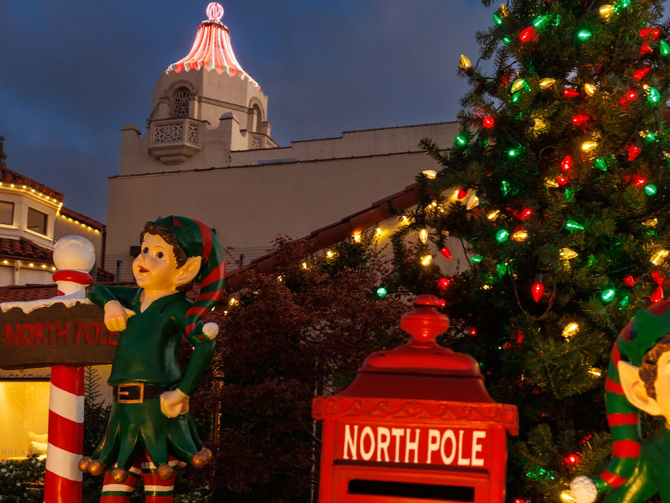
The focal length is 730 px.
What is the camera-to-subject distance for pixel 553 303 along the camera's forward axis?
366cm

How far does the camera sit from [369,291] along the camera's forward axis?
6375 millimetres

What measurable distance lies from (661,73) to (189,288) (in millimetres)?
2948

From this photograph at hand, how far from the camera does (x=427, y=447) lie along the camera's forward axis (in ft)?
7.00

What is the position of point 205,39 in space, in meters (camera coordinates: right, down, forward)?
(-4.16, -6.52, 24.39)

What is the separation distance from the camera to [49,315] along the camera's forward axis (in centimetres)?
471

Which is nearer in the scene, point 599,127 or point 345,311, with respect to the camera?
point 599,127

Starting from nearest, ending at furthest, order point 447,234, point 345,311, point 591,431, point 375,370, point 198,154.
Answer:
1. point 375,370
2. point 591,431
3. point 447,234
4. point 345,311
5. point 198,154

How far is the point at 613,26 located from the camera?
4.03m

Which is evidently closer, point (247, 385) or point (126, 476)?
point (126, 476)

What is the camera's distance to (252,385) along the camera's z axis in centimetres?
755

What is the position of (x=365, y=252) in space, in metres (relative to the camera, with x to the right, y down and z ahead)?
(0.34, 0.05, 8.45)

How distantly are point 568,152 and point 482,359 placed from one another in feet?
3.71

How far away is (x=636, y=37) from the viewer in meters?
4.07

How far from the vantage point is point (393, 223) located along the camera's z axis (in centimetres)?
889

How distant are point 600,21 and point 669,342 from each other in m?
2.26

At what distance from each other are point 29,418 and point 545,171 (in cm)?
1300

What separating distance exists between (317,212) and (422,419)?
519 inches

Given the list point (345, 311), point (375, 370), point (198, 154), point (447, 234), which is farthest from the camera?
point (198, 154)

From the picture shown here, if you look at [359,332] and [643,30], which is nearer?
[643,30]

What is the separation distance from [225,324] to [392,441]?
5.71 m

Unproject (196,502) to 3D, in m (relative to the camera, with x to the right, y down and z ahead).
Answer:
(-1.79, 3.22, 8.95)

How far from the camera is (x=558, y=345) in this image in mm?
3292
